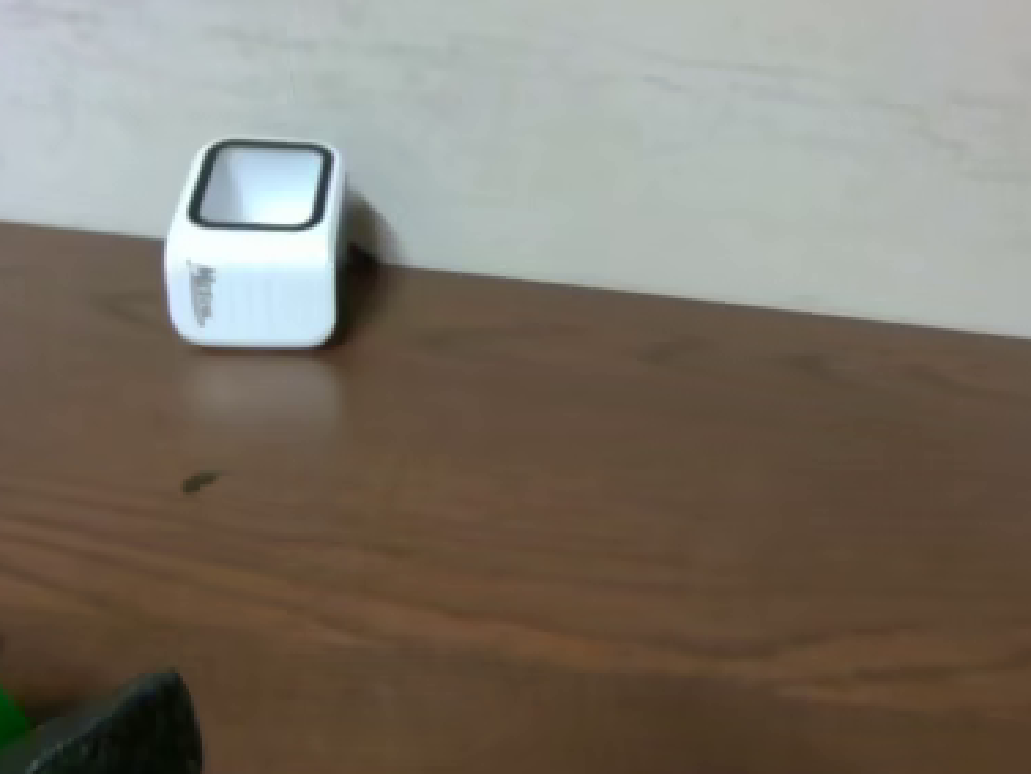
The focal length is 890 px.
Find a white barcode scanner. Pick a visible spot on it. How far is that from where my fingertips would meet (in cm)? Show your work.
Where the fingertips would meet: at (627, 743), depth ≈ 9.5 cm
White barcode scanner: at (250, 247), depth ≈ 46.7 cm
Ahead = object depth - fingertip depth = 46.7 - 9.5 = 37.2 cm
Right of the fingertips ≈ -20.0 cm
Down from the fingertips ≈ -12.4 cm
Total distance = sqrt(ahead^2 + right^2 + down^2) = sqrt(37.2^2 + (-20.0)^2 + (-12.4)^2) = 44.0 cm
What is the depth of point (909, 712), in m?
0.316
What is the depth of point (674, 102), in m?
0.549
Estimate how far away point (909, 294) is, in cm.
60.3
